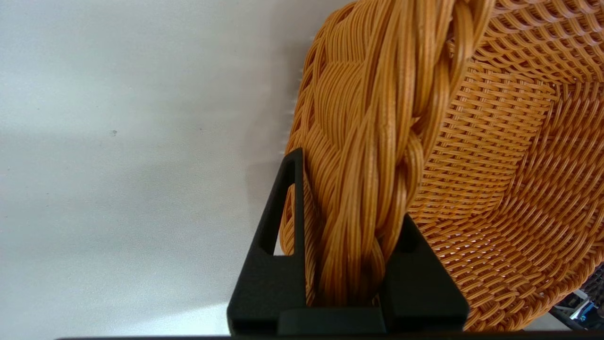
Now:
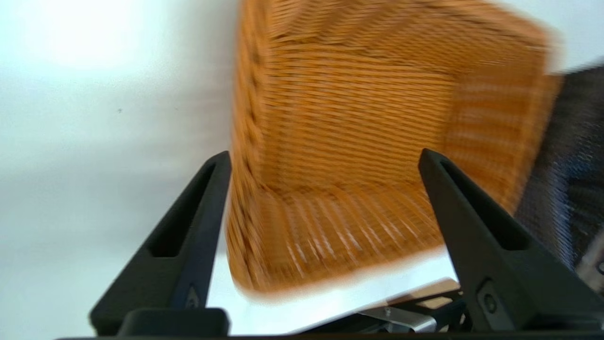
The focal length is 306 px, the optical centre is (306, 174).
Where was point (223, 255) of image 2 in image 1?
hidden
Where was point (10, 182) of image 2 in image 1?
out of view
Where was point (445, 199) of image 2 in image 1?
on the gripper
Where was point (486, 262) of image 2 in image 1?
on the gripper
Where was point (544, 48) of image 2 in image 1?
out of view
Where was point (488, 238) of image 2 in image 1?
on the gripper
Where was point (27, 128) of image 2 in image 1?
out of view
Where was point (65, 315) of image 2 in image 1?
out of view
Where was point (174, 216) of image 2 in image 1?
on the gripper
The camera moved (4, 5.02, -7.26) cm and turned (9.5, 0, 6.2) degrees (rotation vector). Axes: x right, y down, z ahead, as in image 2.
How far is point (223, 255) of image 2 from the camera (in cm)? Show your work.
Same point in image 1: hidden, so can't triangulate
Depth: about 26.1 cm
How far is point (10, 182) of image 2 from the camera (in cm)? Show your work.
Same point in image 1: out of view, so can't triangulate
Depth: about 17.8 cm
